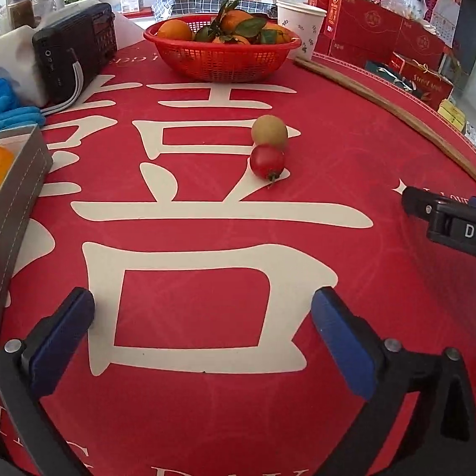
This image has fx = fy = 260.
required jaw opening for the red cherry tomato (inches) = 0.8
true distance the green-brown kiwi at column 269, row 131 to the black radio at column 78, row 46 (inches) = 8.3
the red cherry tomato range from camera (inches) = 5.7
